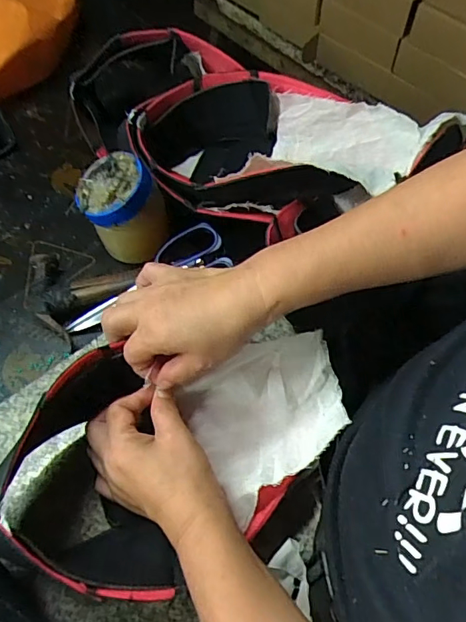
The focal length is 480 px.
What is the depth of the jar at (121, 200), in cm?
50.6
